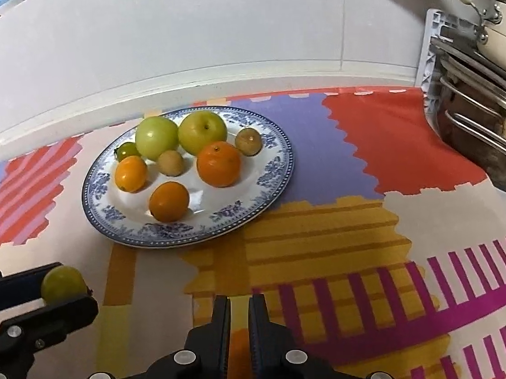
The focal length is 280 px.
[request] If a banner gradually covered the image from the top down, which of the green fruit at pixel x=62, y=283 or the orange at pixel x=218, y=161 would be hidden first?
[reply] The orange
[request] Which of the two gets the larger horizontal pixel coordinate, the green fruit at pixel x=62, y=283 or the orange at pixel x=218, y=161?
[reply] The orange
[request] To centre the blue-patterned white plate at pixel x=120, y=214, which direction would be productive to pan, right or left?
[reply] Left
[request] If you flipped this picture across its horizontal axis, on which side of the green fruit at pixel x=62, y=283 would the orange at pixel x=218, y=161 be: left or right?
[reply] Right
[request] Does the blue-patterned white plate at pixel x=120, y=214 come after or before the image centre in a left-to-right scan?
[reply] Before
